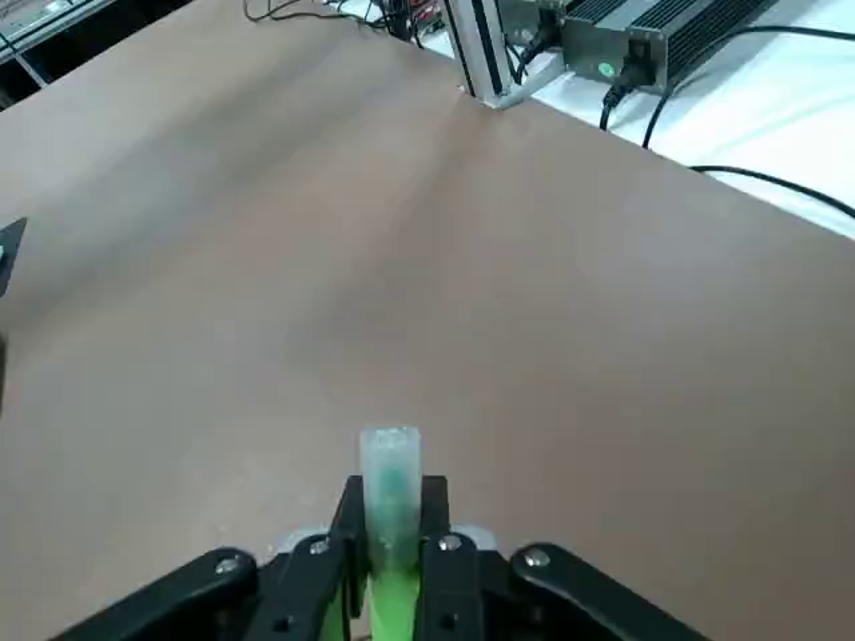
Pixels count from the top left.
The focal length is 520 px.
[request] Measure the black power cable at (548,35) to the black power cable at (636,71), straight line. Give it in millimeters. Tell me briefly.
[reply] Approximately 141 millimeters.
